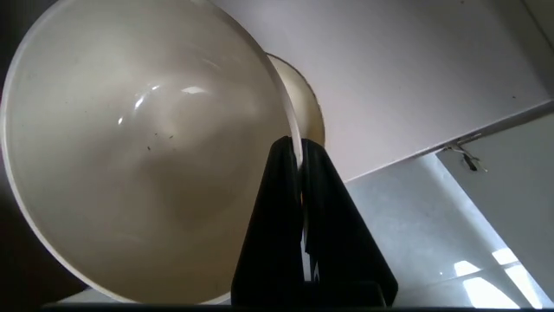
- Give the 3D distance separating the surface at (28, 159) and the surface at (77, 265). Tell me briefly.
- It's about 6.4 centimetres.
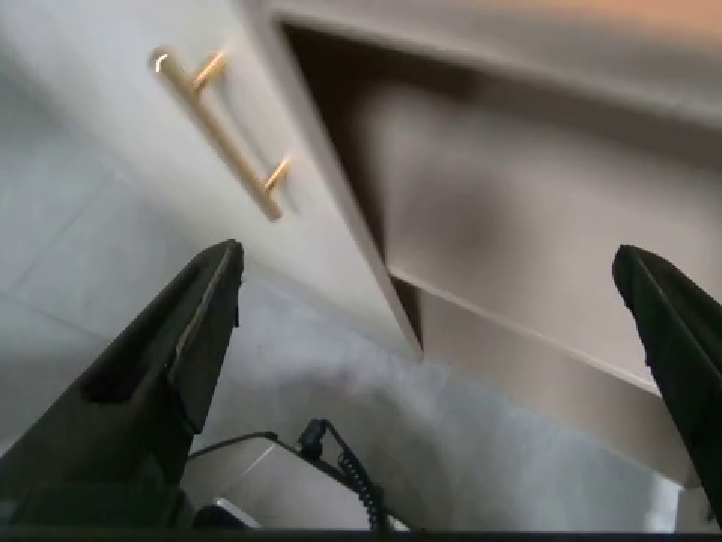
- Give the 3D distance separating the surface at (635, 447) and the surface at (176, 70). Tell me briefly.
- It's about 68.8 centimetres.
